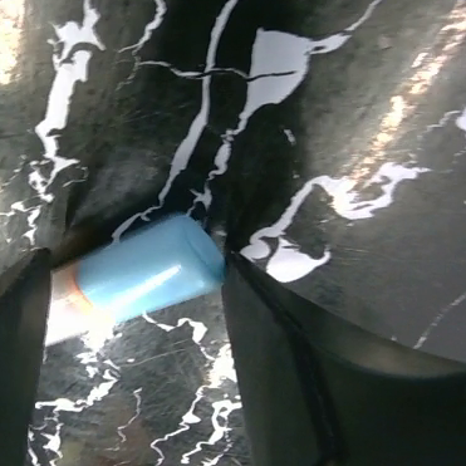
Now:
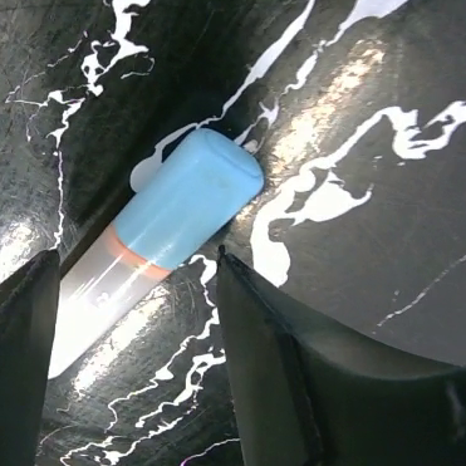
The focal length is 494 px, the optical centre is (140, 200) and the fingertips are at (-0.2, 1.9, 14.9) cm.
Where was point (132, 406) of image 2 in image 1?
[173, 445]
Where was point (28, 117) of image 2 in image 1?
[1, 225]
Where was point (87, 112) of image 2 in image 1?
[46, 215]
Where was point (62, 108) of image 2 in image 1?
[25, 215]
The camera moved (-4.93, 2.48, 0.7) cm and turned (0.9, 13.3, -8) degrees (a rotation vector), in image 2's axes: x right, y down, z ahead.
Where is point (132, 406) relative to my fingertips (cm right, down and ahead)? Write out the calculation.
Match in image 1: (173, 445)
Lens distortion: small
Corrected for the turn = (173, 445) rotated by (-0.9, -13.3, 8) degrees = (21, 454)
Parallax in x = 21 - 132 = -111 px
Pixels from centre = 21 - 140 = -119 px
Depth = (focal length × move right - pixels from centre × move ahead) / parallax = (494 × (-4.93) - (-119) × 0.7) / (-111) = (-2435.42 - (-83.3)) / (-111) = -2352.12 / (-111) = 21.2 cm
Right of the camera = (x - centre x) × depth / focal length = (132 - 140) × 21.2 / 494 = -0.3 cm
Down from the camera = (y - centre y) × depth / focal length = (406 - 200) × 21.2 / 494 = 8.8 cm
Offset = (right, down, depth) - fingertips = (-0.3, 8.8, 21.2) - (-0.2, 1.9, 14.9) = (-0.1, 6.9, 6.3) cm
If I closed now, would that point be between the fingertips? no
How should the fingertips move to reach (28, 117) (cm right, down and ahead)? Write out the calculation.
Match in image 1: (1, 225)
Lens distortion: small
Corrected for the turn = (1, 225) rotated by (-0.9, -13.3, 8) degrees = (-137, 206)
Parallax in x = -137 - 28 = -165 px
Pixels from centre = -137 - 140 = -277 px
Depth = (focal length × move right - pixels from centre × move ahead) / parallax = (494 × (-4.93) - (-277) × 0.7) / (-165) = (-2435.42 - (-193.9)) / (-165) = -2241.52 / (-165) = 13.6 cm
Right of the camera = (x - centre x) × depth / focal length = (28 - 140) × 13.6 / 494 = -3.1 cm
Down from the camera = (y - centre y) × depth / focal length = (117 - 200) × 13.6 / 494 = -2.3 cm
Offset = (right, down, depth) - fingertips = (-3.1, -2.3, 13.6) - (-0.2, 1.9, 14.9) = (-2.9, -4.2, -1.3) cm
If I closed now, would that point be between the fingertips? no
